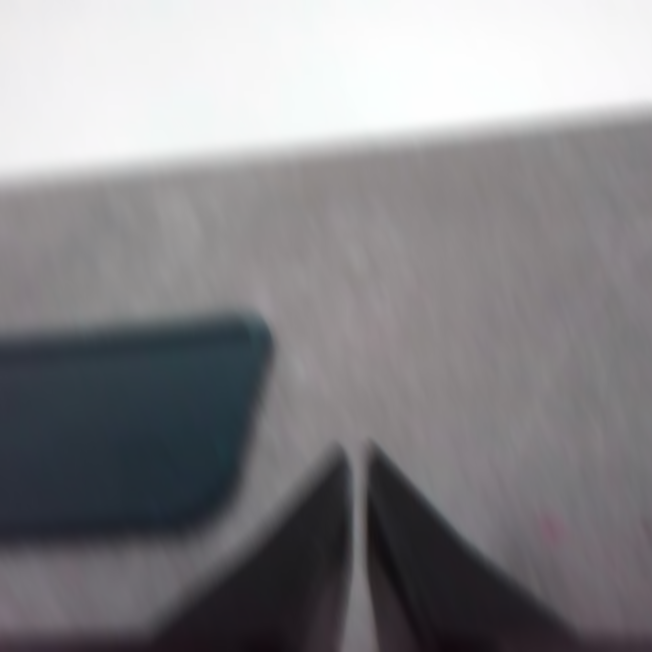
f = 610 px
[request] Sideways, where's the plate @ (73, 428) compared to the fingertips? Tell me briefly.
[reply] Approximately 15.4cm to the left.
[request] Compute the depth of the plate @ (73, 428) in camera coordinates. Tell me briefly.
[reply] Roughly 33.6cm from the viewpoint.
